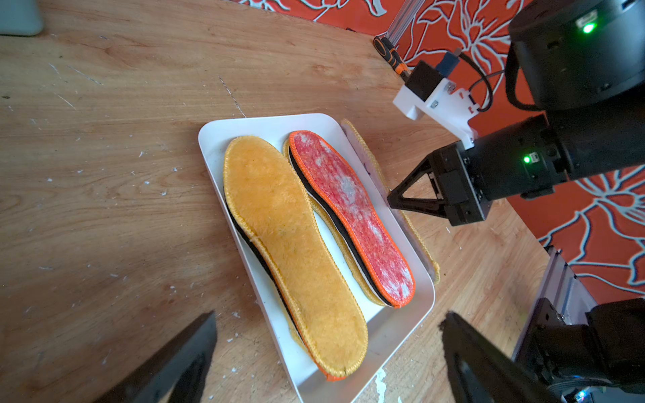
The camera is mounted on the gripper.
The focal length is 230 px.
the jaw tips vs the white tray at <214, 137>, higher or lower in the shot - lower
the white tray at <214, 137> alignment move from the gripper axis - 11.8 centimeters left, then 3.1 centimeters up
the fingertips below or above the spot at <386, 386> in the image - above
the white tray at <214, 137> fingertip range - 21.6 centimeters
